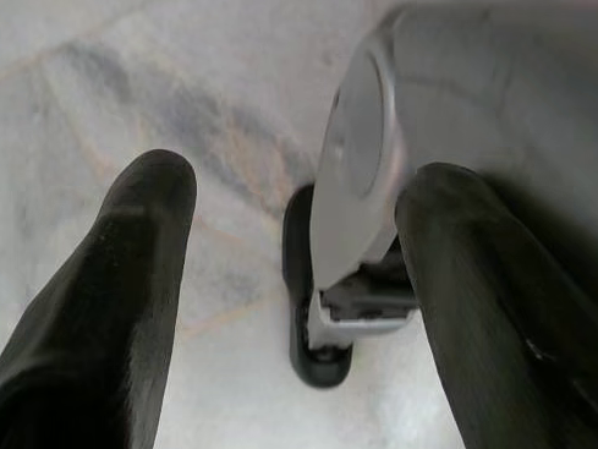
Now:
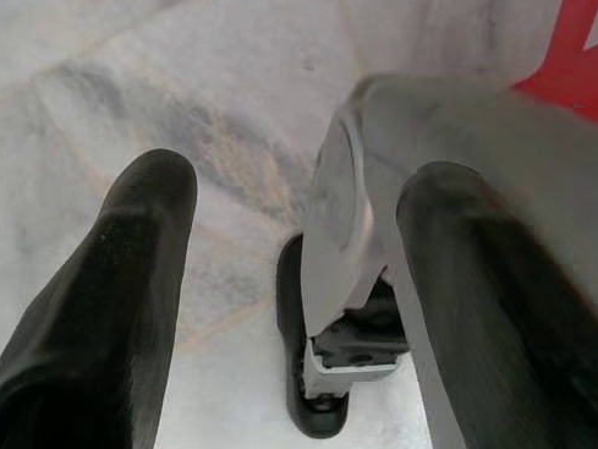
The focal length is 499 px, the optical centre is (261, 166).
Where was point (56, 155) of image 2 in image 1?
[59, 138]
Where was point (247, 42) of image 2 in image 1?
[263, 30]
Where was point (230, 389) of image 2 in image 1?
[220, 387]
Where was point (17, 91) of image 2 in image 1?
[23, 68]
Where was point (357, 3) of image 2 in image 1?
out of view
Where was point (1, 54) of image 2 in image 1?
[8, 29]
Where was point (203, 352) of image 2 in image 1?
[195, 348]
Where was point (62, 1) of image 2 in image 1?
out of view
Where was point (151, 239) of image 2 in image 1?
on the gripper
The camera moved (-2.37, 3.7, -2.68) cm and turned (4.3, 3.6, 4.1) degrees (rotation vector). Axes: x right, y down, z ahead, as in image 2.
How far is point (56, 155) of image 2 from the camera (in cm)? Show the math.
In image 1: (59, 138)
Lens distortion: small
Without the rotation = (59, 138) rotated by (-4.3, -3.6, -4.1) degrees = (21, 191)
Shift in y = 191 - 155 = 36 px
Pixels from centre = 191 - 166 = 25 px
Depth = (focal length * move down - pixels from centre * move ahead) / shift = (499 * 3.7 - 25 * (-2.68)) / 36 = (1846.3 - (-67)) / 36 = 1913.3 / 36 = 53.1 cm
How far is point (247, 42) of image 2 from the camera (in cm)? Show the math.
In image 1: (263, 30)
Lens distortion: small
Without the rotation = (263, 30) rotated by (-4.3, -3.6, -4.1) degrees = (224, 71)
Shift in y = 71 - 42 = 29 px
Pixels from centre = 71 - 166 = -95 px
Depth = (focal length * move down - pixels from centre * move ahead) / shift = (499 * 3.7 - (-95) * (-2.68)) / 29 = (1846.3 - 254.6) / 29 = 1591.7 / 29 = 54.9 cm
